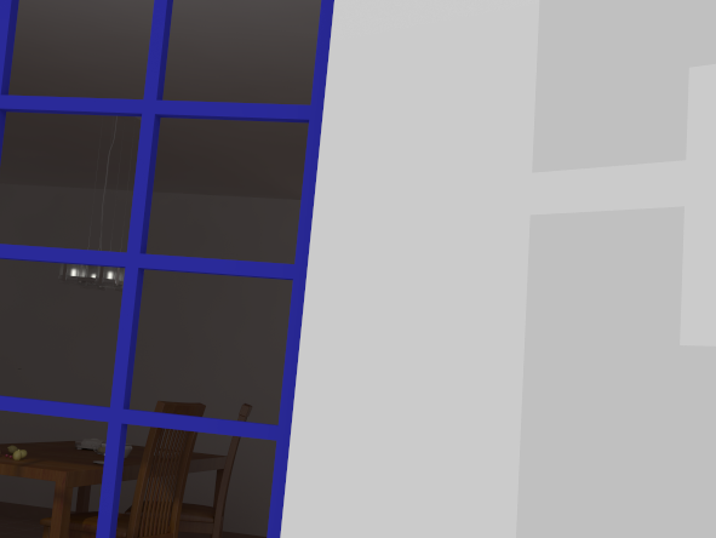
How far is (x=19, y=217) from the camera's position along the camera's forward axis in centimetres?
831

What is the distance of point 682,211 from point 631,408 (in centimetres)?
38

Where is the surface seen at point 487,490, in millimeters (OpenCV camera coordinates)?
(245, 417, 1999)

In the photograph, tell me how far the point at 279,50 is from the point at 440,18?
7.44 ft

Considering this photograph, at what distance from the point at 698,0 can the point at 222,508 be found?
4.00 metres

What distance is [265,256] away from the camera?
775 cm

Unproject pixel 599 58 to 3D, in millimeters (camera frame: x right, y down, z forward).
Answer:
(458, -397, 2055)

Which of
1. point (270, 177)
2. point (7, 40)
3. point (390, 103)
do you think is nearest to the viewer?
point (390, 103)

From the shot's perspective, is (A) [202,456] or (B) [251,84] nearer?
(B) [251,84]

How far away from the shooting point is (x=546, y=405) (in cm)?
199

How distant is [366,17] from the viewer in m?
2.19

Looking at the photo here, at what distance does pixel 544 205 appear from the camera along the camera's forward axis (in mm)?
2044

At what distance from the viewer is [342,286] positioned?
2.13 meters

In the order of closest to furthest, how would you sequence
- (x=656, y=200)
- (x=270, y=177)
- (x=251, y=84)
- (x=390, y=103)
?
(x=656, y=200), (x=390, y=103), (x=251, y=84), (x=270, y=177)

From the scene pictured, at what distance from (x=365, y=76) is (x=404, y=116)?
12 centimetres

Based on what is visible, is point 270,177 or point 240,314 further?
point 240,314

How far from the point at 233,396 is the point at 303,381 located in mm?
5650

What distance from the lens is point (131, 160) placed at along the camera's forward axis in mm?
6929

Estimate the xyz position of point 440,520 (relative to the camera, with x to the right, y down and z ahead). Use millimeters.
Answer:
(157, 478, 2014)

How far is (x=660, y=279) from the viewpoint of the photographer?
197 cm

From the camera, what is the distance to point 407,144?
2130mm

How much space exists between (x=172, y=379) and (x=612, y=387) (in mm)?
6155

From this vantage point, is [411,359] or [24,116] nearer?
[411,359]
